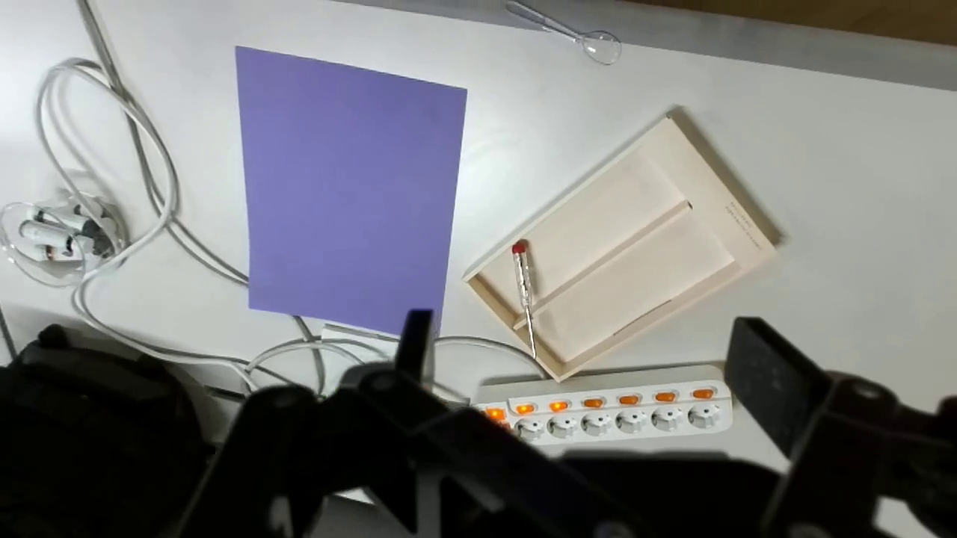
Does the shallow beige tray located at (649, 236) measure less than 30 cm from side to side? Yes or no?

Yes.

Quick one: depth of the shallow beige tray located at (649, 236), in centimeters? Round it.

60 cm.

